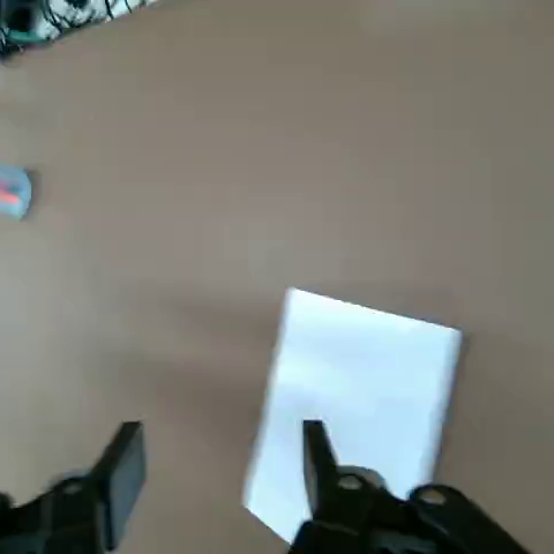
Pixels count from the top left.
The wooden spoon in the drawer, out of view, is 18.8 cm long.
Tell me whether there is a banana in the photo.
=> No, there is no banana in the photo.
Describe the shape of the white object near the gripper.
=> The white object is rectangular.
Please estimate how far the paper located at column 365, row 381 lies ahead of the gripper tips along its pointing axis.
=> In the gripper's forward direction, the gap from the tips to the paper located at column 365, row 381 measures 201 mm.
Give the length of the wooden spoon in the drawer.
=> The wooden spoon in the drawer is 18.8 cm long.
How far do I need to slide sideways to line up with the paper located at column 365, row 381?
=> Laterally, the paper located at column 365, row 381 lies away from the gripper tips by 101 mm to the right.
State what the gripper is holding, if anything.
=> Nothing, it appears empty.
